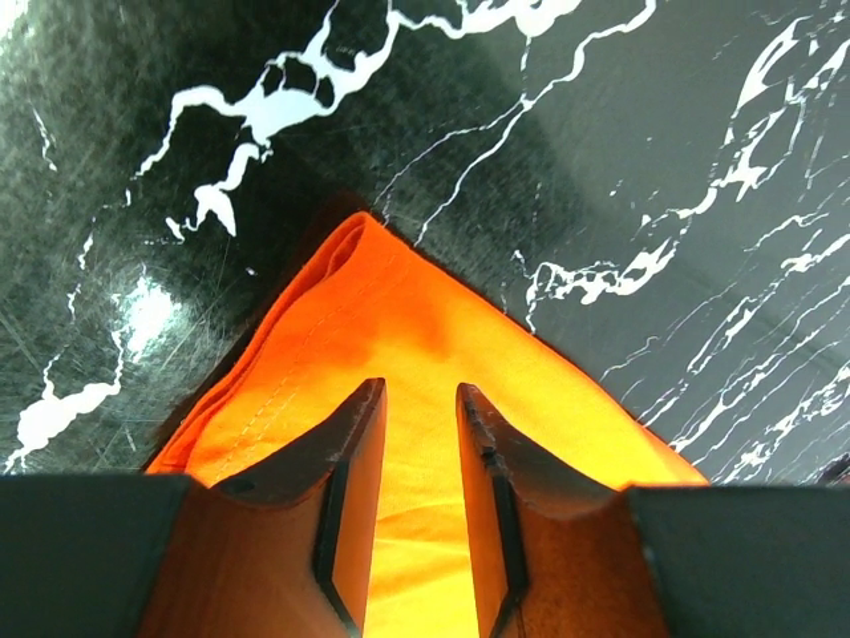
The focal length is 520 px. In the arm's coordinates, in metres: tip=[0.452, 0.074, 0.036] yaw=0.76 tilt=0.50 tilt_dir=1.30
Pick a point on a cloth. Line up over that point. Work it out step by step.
Cloth: at (369, 309)
Spot straight below the gripper: (394, 352)
Gap right in the picture ≈ -0.007 m
Gap up in the picture ≈ 0.018 m
Picture right, in the arm's axes = (cos(yaw), sin(yaw)) = (cos(0.76), sin(0.76)) = (0.725, 0.689)
Picture up, in the arm's axes = (-sin(yaw), cos(yaw)) = (-0.689, 0.725)
Move = gap right × picture right + gap up × picture up = -0.007 × (0.725, 0.689) + 0.018 × (-0.689, 0.725) = (-0.017, 0.008) m
New position = tip + move = (0.452, 0.074) + (-0.017, 0.008) = (0.435, 0.082) m
Distance to move = √((-0.017)² + 0.008²) = 0.019 m
Lined up before the move (within 0.02 m)? 0.019 < 0.02, so yes
